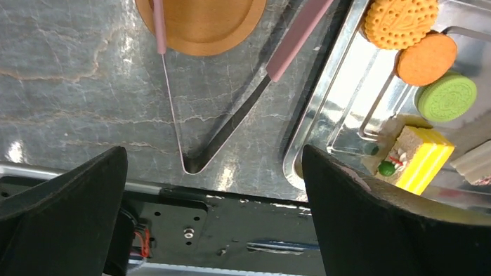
Q: Is the gripper to the right or left of the orange biscuit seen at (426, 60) in the image?
A: Left
Q: Judging by the camera view, is the yellow cake within 0.16m of the gripper's fingertips, straight-line?
A: No
Q: which way does the yellow cake move in the image to get to the orange biscuit, up or down?
A: Up
Q: After the gripper moves 0.061m in its pointing direction, are the fingertips beyond the point level with the orange biscuit?
A: No
